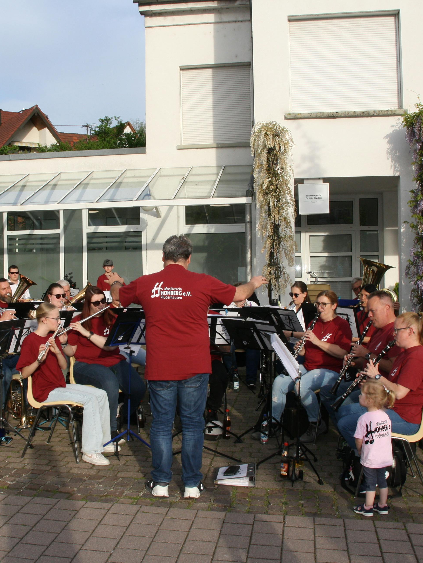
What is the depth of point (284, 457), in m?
4.957
